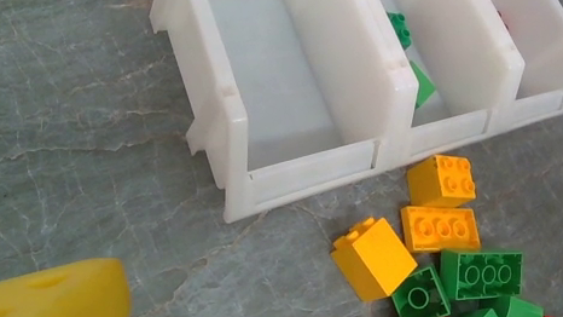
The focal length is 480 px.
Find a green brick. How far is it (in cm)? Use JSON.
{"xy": [419, 299], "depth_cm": 30.6}
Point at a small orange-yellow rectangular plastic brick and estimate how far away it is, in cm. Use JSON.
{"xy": [371, 254], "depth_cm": 29.3}
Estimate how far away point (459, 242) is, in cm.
36.0
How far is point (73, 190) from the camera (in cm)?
25.7
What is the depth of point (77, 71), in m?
0.286
